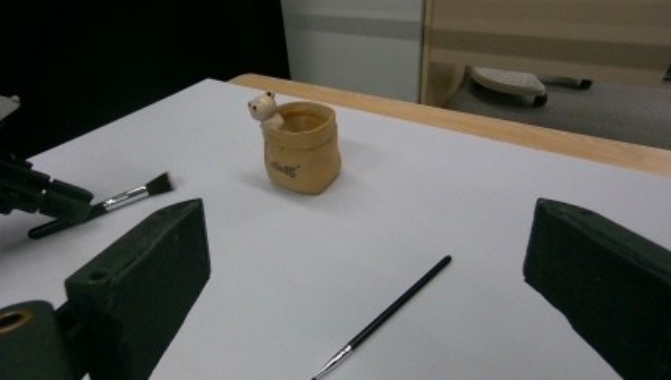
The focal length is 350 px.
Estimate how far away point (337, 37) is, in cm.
162.2
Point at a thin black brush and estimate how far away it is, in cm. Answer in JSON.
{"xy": [159, 186], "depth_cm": 39.6}
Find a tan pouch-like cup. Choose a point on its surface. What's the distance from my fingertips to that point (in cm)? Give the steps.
Where the fingertips would meet: at (361, 209), depth ≈ 11.2 cm
Tan pouch-like cup: at (301, 151), depth ≈ 33.8 cm
Forward = object depth - fingertip depth = 33.8 - 11.2 = 22.6 cm
Right of the fingertips ≈ -4.1 cm
Down from the fingertips ≈ -4.4 cm
Distance = √(forward² + right² + down²) = √(22.6² + (-4.1)² + (-4.4)²) = 23.4 cm
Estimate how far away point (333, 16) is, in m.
1.574
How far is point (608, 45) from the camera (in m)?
1.148
